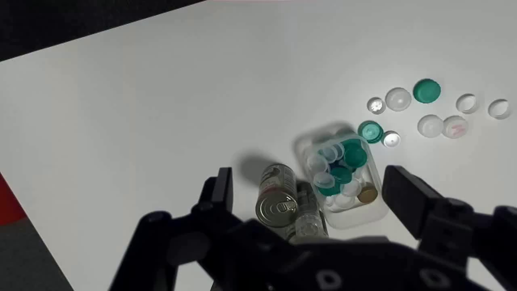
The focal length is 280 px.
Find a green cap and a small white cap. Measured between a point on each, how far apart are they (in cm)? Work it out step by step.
Green cap: at (426, 90), depth ≈ 47.0 cm
Small white cap: at (399, 97), depth ≈ 48.4 cm
Offset across the image ≈ 4.0 cm
Depth offset = 48.4 - 47.0 = 1.4 cm
Straight-line distance = √(offset across the image² + depth offset²) = √(4.0² + 1.4²) = 4.2 cm
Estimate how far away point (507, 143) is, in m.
0.496
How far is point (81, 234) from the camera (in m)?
0.688
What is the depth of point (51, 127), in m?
0.581
